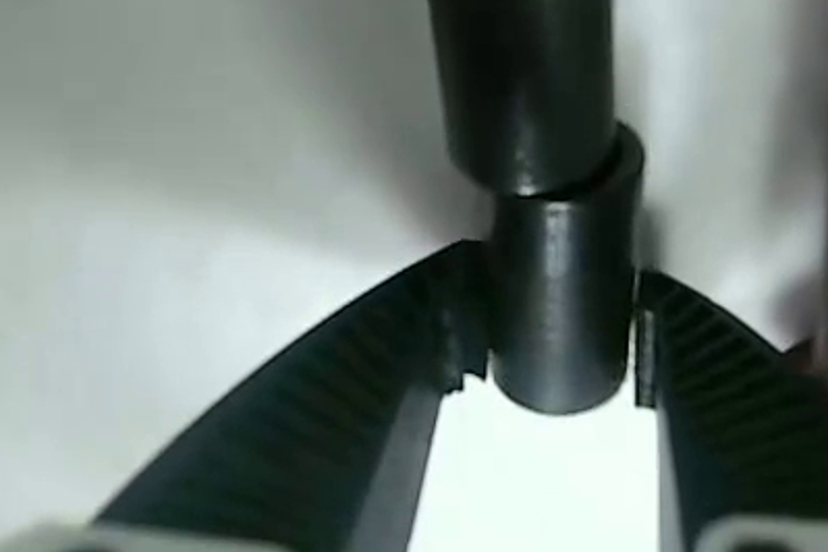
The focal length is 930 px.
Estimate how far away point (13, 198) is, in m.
0.143
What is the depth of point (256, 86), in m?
0.126
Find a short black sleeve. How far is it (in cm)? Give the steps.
Pixel: (567, 268)
Edge pixels: (491, 263), (634, 274)
Size in pixels = √((634 − 491)² + (274 − 263)²) = 143 px
Actual size ≈ 1.8 cm
Distance = focal length × actual size / size in pixels = 930 × 1.8 / 143 = 11.7 cm
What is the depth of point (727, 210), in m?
0.132
